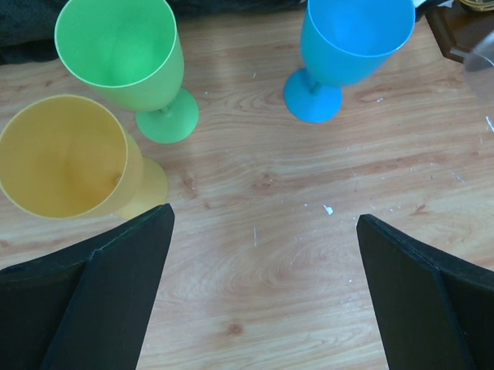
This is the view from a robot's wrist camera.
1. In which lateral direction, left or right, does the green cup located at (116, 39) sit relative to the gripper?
left
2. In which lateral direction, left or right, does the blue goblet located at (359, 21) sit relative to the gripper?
right
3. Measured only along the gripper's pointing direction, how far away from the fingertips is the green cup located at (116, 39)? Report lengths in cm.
around 18.8 centimetres
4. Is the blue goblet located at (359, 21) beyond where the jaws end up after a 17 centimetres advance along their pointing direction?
yes
